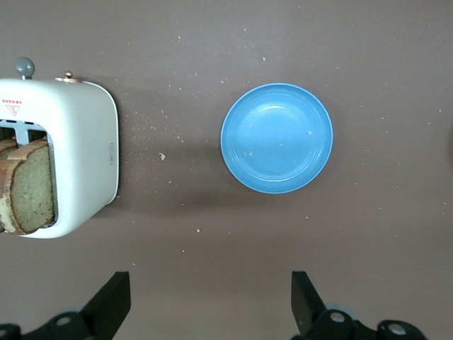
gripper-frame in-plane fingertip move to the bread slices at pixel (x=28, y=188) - Left: 0.233 m; up: 0.029 m
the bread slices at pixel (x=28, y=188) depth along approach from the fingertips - 0.168 m
